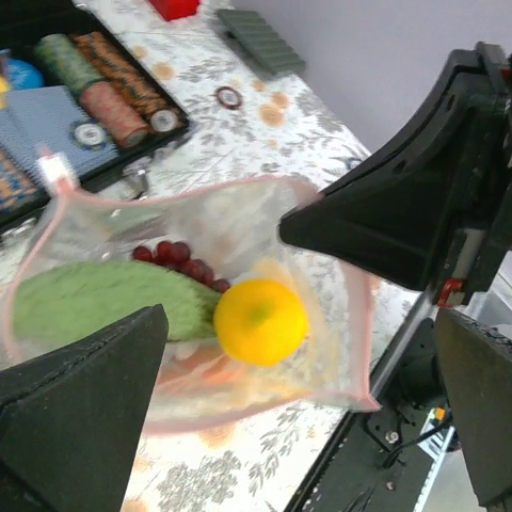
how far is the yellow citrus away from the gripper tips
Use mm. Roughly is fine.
169 mm
